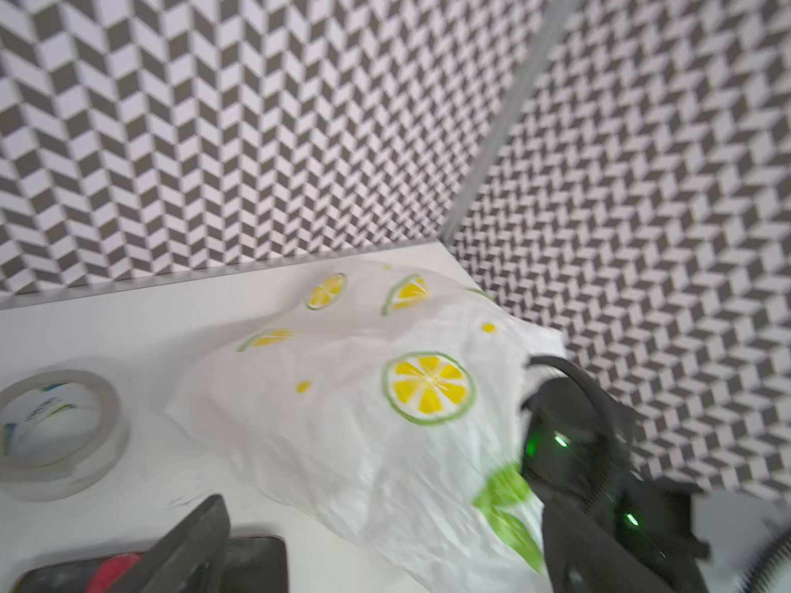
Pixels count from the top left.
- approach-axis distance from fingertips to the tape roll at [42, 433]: 189mm
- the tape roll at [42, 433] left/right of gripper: left
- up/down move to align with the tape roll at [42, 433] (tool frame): 153mm down
